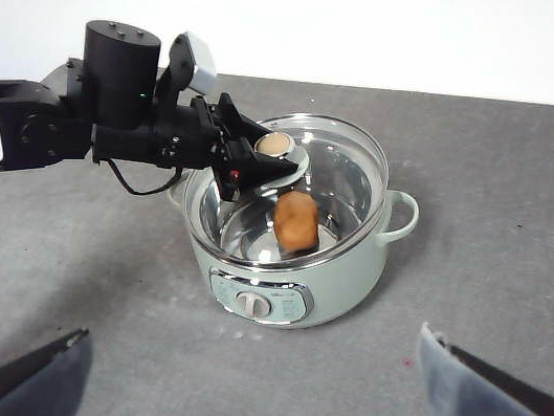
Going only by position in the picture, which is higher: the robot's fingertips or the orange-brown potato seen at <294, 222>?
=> the orange-brown potato seen at <294, 222>
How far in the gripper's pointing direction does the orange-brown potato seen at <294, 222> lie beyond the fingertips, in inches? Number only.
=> 16.6
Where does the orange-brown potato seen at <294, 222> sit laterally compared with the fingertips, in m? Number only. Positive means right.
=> 0.037
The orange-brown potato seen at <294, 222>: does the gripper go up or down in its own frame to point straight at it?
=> down
